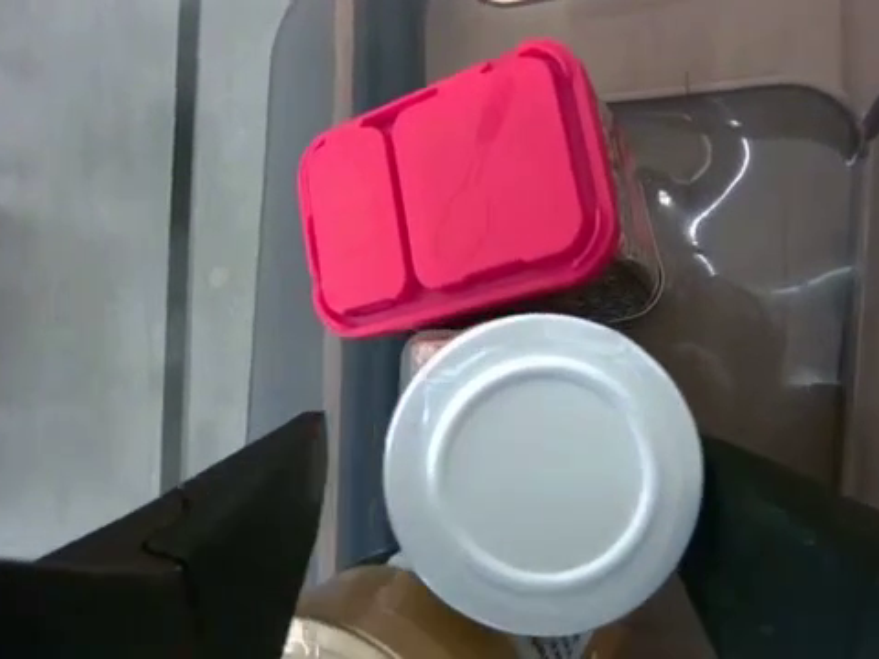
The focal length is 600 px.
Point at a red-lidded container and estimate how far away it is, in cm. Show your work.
Pixel: (455, 183)
Edge pixels: (304, 231), (604, 150)
Size in pixels = √((604 - 304)² + (231 - 150)²) = 311 px
Actual size ≈ 6.3 cm
Distance from the camera = focal length · actual size / size in pixels = 600 · 6.3 / 311 = 12.2 cm
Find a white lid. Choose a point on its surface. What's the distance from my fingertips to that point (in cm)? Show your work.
Where the fingertips would meet: at (487, 439), depth ≈ 11.0 cm
White lid: at (546, 475), depth ≈ 8.0 cm
Forward = object depth - fingertip depth = 8.0 - 11.0 = -3.0 cm
Right of the fingertips ≈ 0.5 cm
Down from the fingertips ≈ 0.0 cm
Straight-line distance = √(forward² + right² + down²) = √((-3.0)² + 0.5² + 0.0²) = 3.0 cm
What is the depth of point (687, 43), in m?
0.174
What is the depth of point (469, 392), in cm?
8.2
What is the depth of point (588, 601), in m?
0.079
